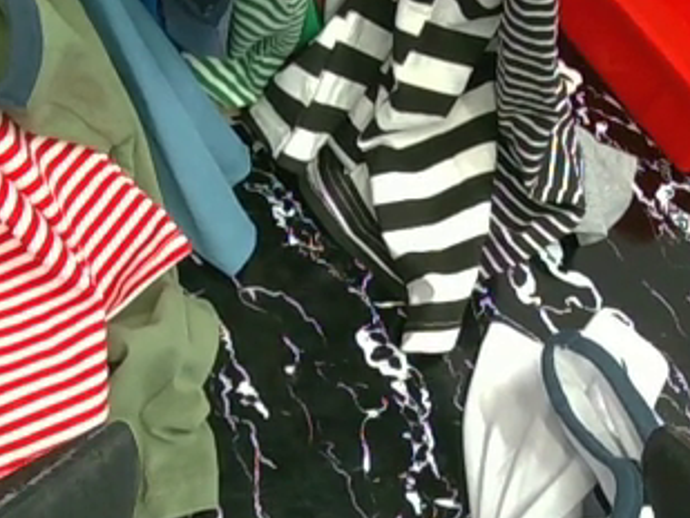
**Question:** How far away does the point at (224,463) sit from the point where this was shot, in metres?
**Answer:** 0.496 m from the camera.

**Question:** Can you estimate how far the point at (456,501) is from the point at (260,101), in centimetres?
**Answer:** Roughly 28.8 cm.

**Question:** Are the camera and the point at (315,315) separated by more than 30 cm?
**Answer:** yep

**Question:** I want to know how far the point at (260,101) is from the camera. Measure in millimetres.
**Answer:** I'd say 589 mm.

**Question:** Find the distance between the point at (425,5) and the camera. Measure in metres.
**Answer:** 0.499 m from the camera.

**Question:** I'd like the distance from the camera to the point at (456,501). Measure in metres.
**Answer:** That's 0.517 m.

